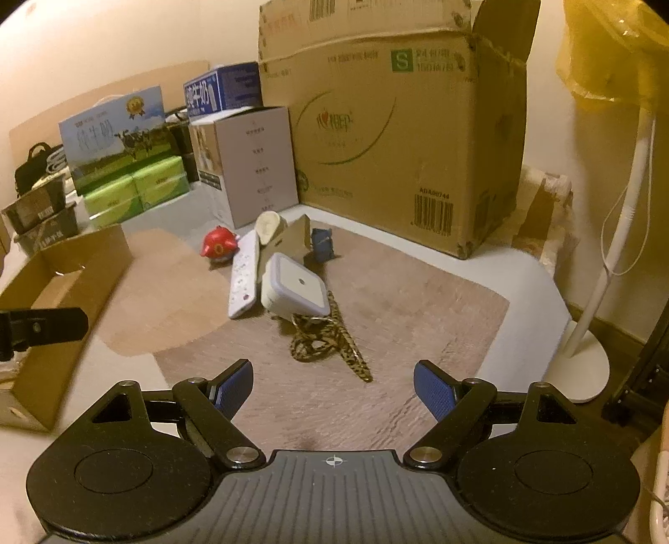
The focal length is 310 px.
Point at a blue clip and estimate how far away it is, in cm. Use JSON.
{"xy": [322, 245], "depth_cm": 37.5}
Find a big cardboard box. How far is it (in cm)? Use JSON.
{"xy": [389, 138], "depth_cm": 34.9}
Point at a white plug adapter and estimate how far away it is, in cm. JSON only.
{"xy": [294, 291], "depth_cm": 26.9}
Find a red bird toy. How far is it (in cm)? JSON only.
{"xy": [218, 247], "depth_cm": 38.2}
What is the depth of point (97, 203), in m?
0.53
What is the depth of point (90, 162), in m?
0.52
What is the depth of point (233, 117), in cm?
39.6
